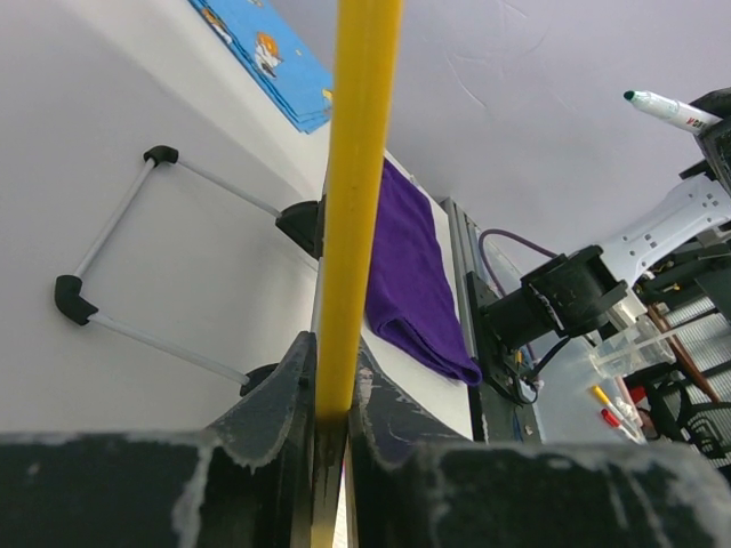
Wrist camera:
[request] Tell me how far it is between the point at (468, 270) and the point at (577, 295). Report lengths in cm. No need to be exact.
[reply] 19 centimeters
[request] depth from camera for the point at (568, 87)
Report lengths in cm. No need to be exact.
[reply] 74 centimeters
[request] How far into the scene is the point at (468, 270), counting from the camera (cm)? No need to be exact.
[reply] 71 centimeters
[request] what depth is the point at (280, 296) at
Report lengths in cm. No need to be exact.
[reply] 34 centimeters
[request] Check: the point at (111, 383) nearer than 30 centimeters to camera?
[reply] yes
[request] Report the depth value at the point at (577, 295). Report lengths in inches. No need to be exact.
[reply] 21 inches
